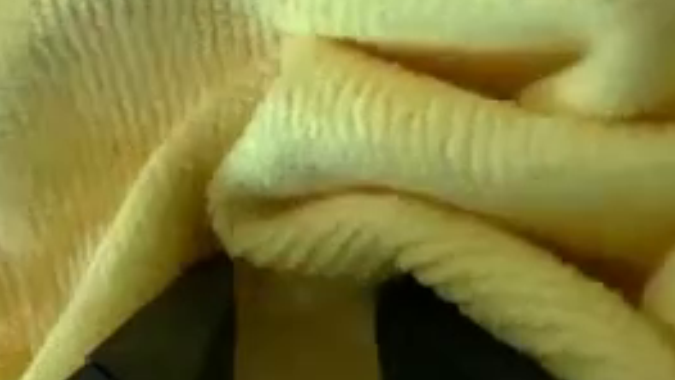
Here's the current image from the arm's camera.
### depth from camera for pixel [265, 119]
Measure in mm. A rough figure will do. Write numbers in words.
Ninety-seven millimetres

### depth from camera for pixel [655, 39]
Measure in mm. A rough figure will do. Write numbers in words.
Ninety-one millimetres

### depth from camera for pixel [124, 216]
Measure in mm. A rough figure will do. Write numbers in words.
One hundred three millimetres

